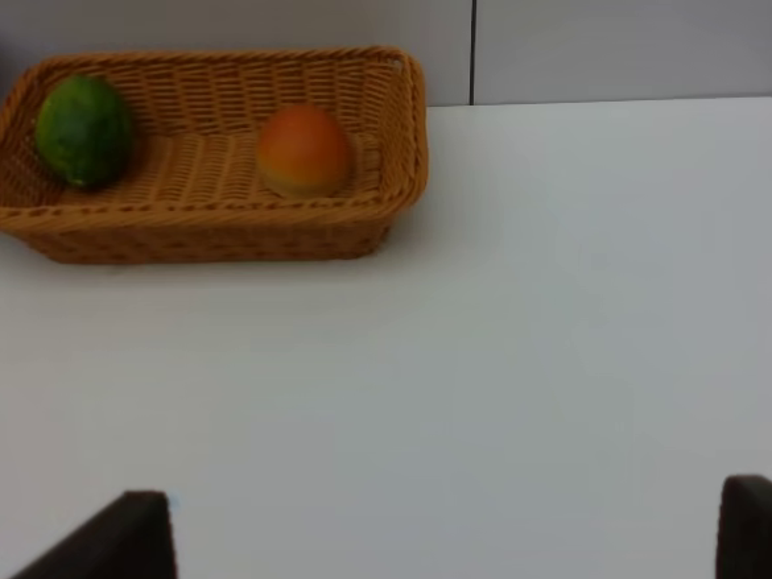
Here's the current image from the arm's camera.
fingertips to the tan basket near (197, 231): 0.42 metres
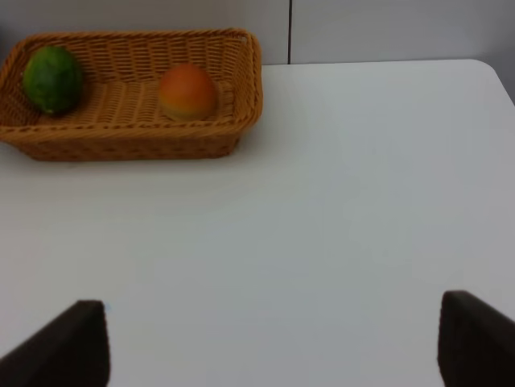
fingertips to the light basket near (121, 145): 0.43 metres
